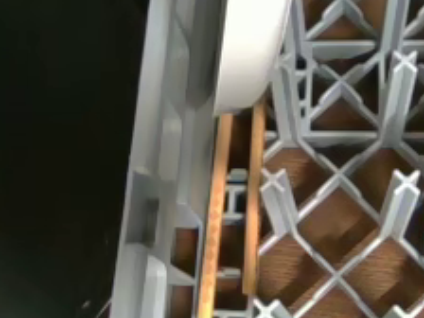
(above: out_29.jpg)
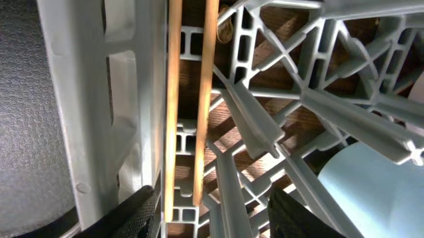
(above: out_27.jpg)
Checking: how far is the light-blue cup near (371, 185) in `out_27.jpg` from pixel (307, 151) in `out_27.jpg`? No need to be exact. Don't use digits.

forty-five millimetres

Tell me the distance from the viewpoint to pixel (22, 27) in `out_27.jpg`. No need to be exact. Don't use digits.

one hundred thirty-four millimetres

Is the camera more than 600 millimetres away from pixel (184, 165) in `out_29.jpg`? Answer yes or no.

no

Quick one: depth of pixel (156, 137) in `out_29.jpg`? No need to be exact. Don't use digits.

two hundred sixty-three millimetres

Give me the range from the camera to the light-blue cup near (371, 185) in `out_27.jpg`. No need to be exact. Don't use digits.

one hundred twenty-two millimetres

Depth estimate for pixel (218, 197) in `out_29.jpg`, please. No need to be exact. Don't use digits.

three hundred twenty-eight millimetres

